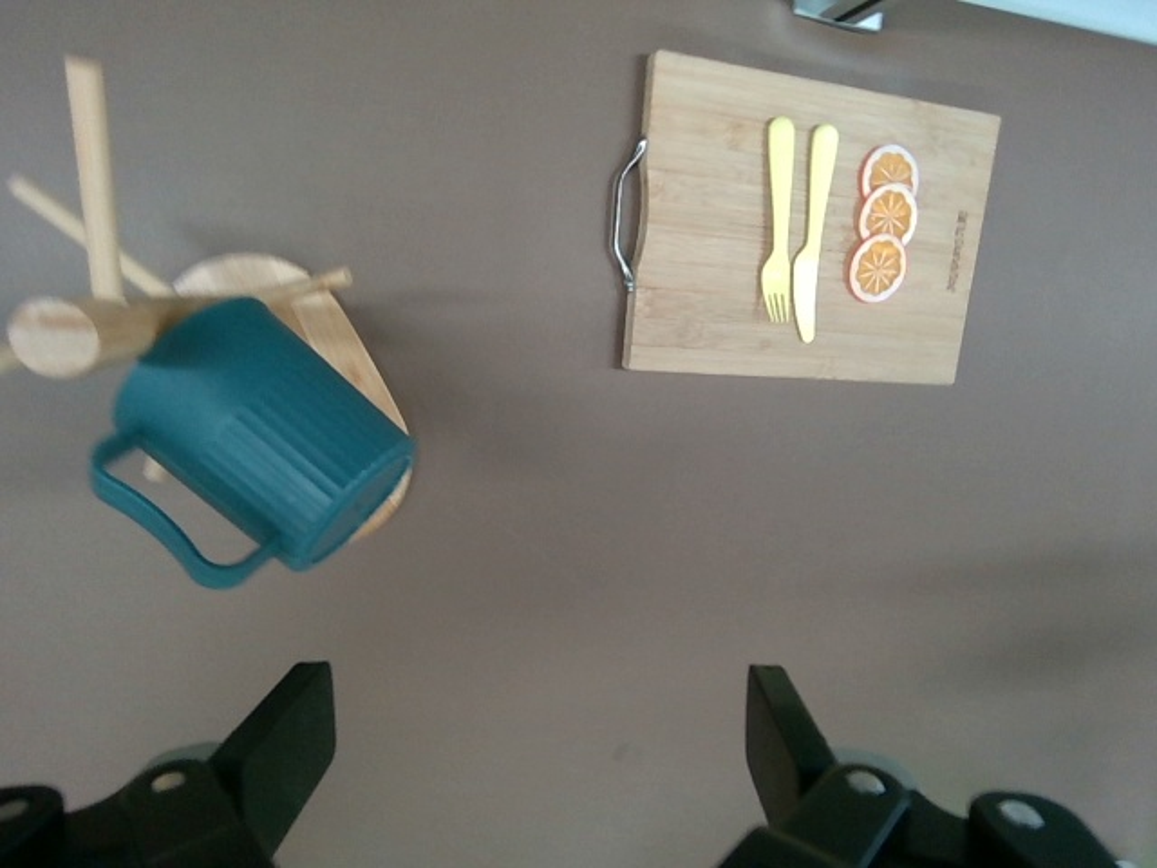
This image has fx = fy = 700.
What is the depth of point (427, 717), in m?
0.591
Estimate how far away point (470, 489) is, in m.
0.561
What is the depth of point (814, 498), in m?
0.656
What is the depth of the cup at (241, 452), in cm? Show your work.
Physical span ≈ 9.5 cm
Opposite edges: (161, 541), (325, 360)
Span in pixels = √((325 − 161)² + (541 − 360)²) = 244 px
Distance from the camera = focal length × physical span ÷ span in pixels = 700 × 9.5 ÷ 244 = 27.3 cm
